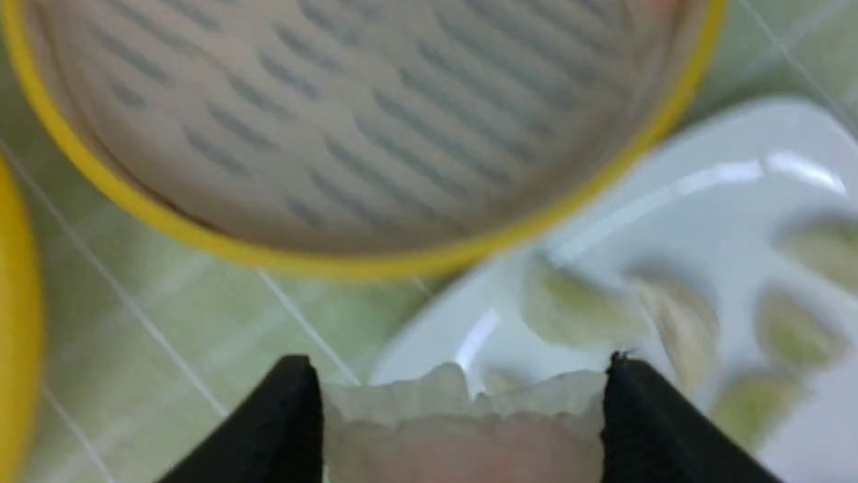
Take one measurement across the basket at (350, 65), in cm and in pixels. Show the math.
True span ~ 22.7 cm
Opposite edges: (20, 76), (700, 76)
Span in pixels = 700 - 20 = 680 px
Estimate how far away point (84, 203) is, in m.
0.33
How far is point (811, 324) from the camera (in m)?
0.34
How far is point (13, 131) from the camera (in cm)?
33.2
